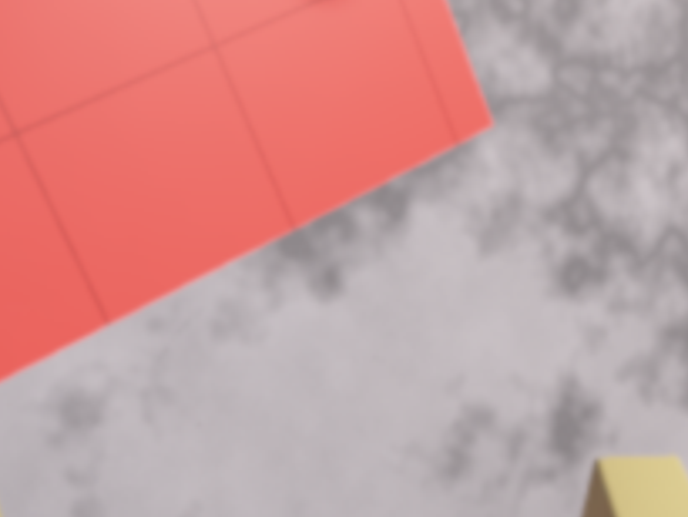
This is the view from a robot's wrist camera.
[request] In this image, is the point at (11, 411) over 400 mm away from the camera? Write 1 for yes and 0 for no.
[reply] 0
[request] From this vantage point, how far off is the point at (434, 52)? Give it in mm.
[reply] Approximately 303 mm.
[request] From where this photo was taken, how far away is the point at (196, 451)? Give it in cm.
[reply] Somewhere near 27 cm.
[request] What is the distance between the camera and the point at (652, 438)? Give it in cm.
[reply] Depth: 34 cm.
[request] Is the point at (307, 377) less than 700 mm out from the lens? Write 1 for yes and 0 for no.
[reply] 1
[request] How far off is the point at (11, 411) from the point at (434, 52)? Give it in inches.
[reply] 6 in or so.
